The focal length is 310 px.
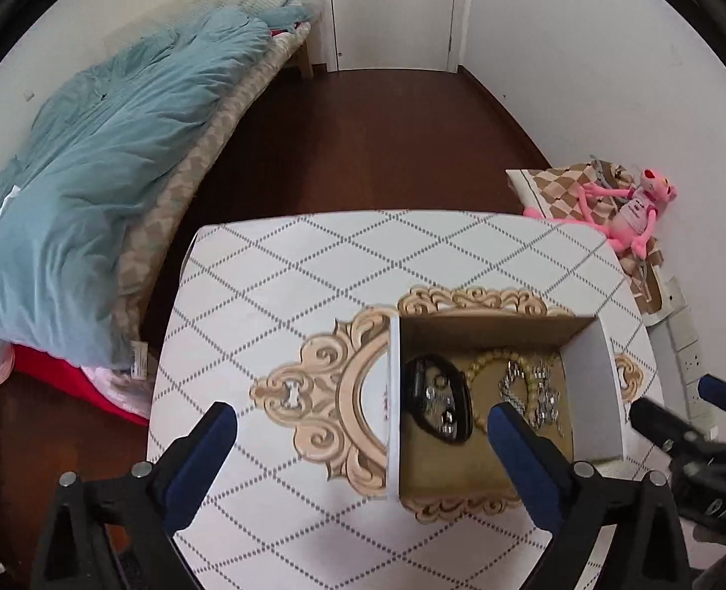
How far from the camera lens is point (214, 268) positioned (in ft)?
1.051

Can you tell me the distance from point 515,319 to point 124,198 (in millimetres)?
472

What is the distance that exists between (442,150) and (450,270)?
1.095m

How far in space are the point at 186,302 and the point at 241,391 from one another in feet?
0.414

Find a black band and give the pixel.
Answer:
(438, 400)

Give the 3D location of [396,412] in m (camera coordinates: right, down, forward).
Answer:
(0.020, 0.069, 0.171)

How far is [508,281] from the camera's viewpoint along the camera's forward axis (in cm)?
30.0

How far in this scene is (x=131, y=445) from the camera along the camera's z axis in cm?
61.7

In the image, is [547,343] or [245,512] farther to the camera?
[547,343]

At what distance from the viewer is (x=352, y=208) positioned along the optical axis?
100.3cm

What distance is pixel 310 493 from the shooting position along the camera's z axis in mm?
204

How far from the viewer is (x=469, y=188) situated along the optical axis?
1.060 m

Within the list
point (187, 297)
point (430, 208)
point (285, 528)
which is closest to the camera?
point (285, 528)

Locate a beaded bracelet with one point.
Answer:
(483, 370)

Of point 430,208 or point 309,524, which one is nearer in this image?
point 309,524

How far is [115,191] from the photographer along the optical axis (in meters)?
0.291

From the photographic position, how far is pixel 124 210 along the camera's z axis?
1.008 feet

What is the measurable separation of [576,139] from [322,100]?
1320 millimetres

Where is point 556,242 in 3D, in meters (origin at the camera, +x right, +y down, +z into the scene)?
(0.244, -0.069, 0.328)

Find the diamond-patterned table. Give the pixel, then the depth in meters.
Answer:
(308, 275), 0.310 meters
